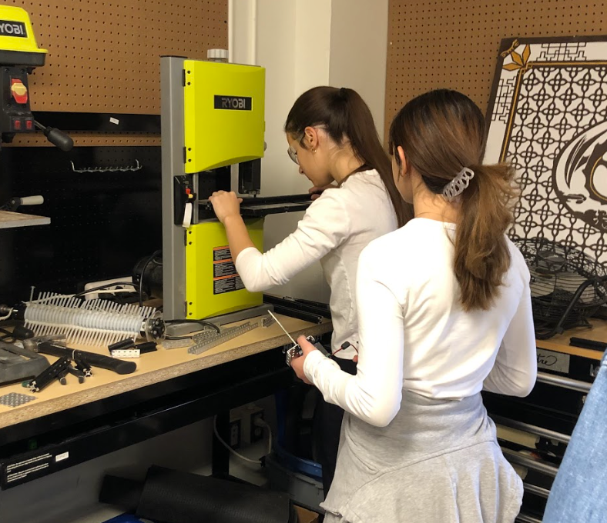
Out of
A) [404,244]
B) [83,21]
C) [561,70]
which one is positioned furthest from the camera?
[561,70]

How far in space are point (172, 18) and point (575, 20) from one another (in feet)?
4.68

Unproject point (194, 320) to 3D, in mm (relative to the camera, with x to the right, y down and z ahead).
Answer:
(-303, 164, 1927)

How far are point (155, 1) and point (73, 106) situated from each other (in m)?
0.47

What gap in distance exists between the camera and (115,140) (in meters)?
2.23

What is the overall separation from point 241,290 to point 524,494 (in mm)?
1026

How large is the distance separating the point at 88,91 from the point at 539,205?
5.28 ft

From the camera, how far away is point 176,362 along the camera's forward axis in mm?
1684

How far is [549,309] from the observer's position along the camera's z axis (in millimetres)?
2088

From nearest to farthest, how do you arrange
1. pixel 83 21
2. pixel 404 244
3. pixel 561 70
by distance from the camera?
pixel 404 244, pixel 83 21, pixel 561 70

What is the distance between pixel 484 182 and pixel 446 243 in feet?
0.43

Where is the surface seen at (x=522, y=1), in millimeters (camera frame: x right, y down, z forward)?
(820, -973, 2632)

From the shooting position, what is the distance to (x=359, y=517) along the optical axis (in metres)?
1.41

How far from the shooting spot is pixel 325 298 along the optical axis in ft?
9.36

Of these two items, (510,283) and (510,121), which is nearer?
(510,283)

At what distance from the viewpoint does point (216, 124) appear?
1884 mm

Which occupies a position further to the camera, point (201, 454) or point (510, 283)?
point (201, 454)

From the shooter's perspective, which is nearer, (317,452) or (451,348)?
(451,348)

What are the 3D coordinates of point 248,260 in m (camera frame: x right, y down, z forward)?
(-0.14, 0.00, 1.83)

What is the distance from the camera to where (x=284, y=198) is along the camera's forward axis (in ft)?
6.97

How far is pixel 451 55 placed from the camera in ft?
9.25

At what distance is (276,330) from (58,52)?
3.41 feet

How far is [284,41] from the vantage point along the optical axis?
2.75 metres
